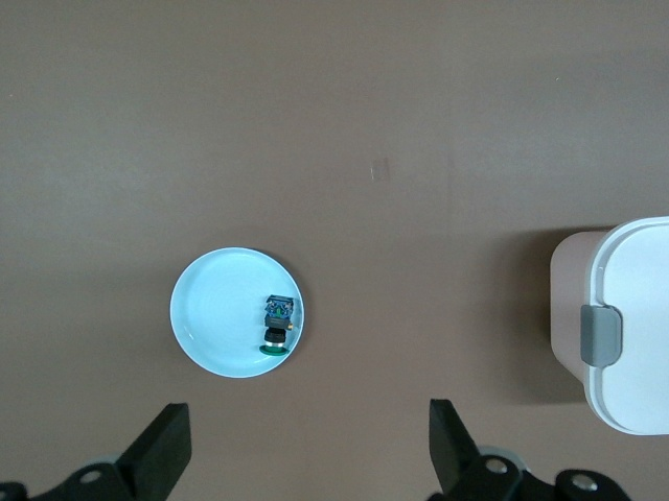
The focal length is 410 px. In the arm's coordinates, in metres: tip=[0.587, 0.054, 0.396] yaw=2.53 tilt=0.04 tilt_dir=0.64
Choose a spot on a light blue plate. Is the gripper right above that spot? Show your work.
Light blue plate: at (214, 318)
Going straight down, the gripper lands at: (334, 262)
Gap right in the picture ≈ -0.172 m
Gap up in the picture ≈ -0.077 m
Picture right, in the arm's axes = (cos(yaw), sin(yaw)) = (cos(2.53), sin(2.53)) = (-0.819, 0.574)
Picture up, in the arm's axes = (-sin(yaw), cos(yaw)) = (-0.574, -0.819)
Move = gap right × picture right + gap up × picture up = -0.172 × (-0.819, 0.574) + (-0.077) × (-0.574, -0.819) = (0.185, -0.036) m
Target = tip + move = (0.587, 0.054) + (0.185, -0.036) = (0.772, 0.018) m
Length of the move = √(0.185² + (-0.036)²) = 0.188 m
Lined up (within 0.02 m)? 0.188 ≥ 0.02, so no
